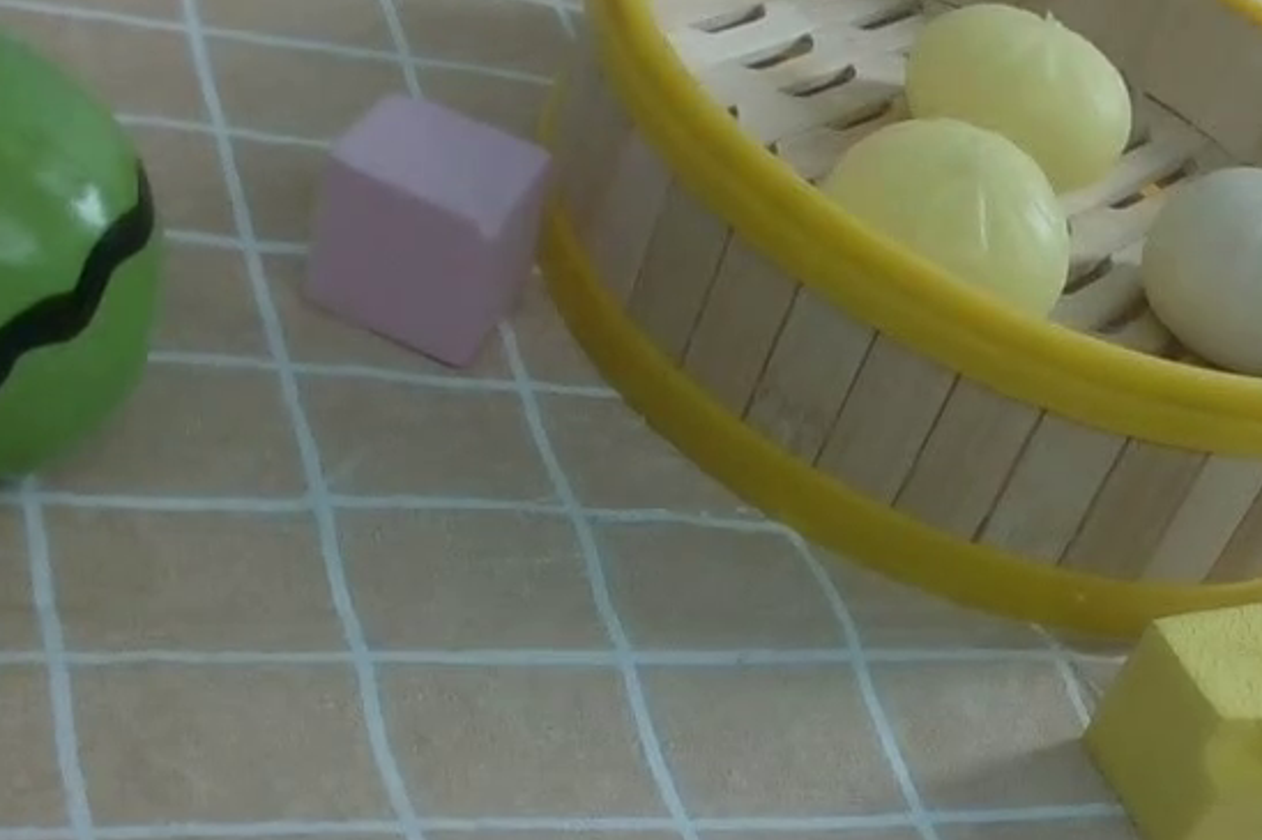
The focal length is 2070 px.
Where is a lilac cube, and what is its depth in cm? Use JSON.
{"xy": [429, 205], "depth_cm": 40.2}
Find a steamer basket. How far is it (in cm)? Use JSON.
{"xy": [1083, 482], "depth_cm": 41.4}
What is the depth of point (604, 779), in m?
0.361
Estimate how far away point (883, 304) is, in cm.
39.4
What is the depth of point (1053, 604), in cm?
43.4
